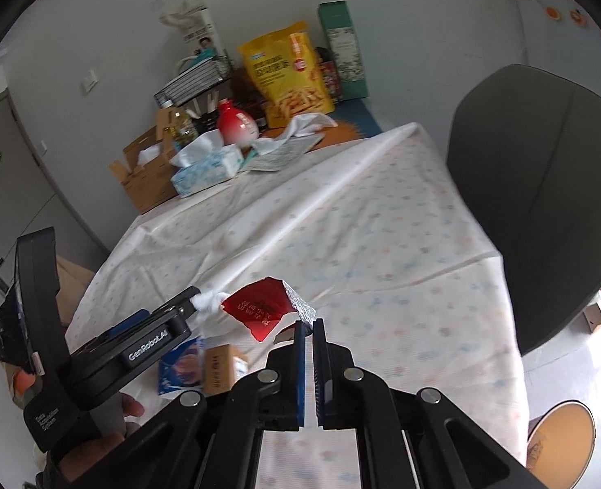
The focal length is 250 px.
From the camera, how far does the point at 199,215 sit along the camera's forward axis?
16.67 inches

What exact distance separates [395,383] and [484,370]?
7.0 centimetres

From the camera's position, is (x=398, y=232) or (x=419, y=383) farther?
(x=398, y=232)

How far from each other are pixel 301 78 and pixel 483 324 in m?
0.660

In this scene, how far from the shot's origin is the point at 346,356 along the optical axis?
8.9cm

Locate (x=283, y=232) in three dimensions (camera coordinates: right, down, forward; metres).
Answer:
(-0.020, -0.015, 0.295)

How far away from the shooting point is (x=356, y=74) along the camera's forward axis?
0.650 metres

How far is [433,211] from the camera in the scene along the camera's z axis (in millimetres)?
255

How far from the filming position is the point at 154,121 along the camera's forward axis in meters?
0.852

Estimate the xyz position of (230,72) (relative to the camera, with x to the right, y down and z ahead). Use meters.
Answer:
(-0.238, -0.585, 0.684)

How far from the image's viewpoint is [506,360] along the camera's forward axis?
0.406ft

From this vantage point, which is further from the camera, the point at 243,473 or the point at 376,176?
the point at 376,176

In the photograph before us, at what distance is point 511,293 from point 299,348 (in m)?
0.562

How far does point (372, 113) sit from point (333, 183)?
375mm

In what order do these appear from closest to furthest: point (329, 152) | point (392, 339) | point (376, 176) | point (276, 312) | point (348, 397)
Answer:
point (348, 397)
point (276, 312)
point (392, 339)
point (376, 176)
point (329, 152)

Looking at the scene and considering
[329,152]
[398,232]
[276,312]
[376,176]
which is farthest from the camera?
[329,152]

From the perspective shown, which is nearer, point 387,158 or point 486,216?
point 387,158

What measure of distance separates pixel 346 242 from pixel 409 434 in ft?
0.704

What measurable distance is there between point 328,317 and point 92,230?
6.235 feet

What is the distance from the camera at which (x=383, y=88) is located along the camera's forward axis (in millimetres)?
728

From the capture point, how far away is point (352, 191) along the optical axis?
32.6 centimetres

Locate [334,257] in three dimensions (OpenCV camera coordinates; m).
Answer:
(0.034, 0.013, 0.253)

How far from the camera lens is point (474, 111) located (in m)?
0.394
